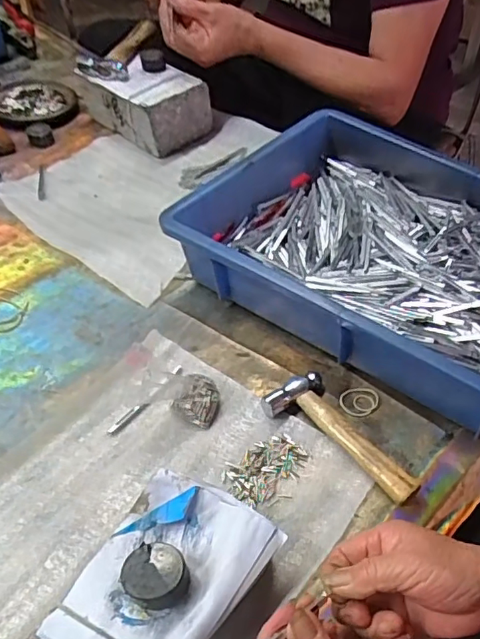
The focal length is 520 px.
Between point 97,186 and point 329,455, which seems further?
point 97,186

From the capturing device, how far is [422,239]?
56.4 centimetres

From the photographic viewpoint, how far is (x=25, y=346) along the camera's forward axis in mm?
552

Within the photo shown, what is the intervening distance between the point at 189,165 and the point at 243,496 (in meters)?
0.47

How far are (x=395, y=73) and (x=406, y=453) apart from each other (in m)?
0.58

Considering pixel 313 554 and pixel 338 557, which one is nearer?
pixel 338 557

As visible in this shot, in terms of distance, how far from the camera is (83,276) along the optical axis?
62.1 centimetres

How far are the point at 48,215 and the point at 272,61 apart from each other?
35.3 cm

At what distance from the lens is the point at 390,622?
258mm

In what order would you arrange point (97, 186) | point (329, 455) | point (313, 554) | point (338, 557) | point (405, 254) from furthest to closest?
point (97, 186) → point (405, 254) → point (329, 455) → point (313, 554) → point (338, 557)

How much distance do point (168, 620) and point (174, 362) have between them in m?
0.26

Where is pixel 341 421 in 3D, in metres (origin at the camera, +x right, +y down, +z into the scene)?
(0.092, 0.095, 0.440)

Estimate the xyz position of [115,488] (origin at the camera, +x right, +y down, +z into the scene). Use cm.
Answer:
(-9.4, 14.2, 42.3)

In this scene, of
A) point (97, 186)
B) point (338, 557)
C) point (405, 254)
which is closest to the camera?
point (338, 557)

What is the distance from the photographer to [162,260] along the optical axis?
0.61 meters

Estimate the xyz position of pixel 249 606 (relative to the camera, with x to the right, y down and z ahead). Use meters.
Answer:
(0.007, 0.213, 0.347)

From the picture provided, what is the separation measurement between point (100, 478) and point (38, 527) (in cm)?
5.6

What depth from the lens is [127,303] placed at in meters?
0.59

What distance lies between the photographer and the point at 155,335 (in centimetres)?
53.2

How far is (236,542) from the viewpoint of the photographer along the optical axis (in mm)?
342

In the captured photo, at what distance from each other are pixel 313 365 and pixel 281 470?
12.0 cm

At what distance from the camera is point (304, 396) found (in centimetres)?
46.3
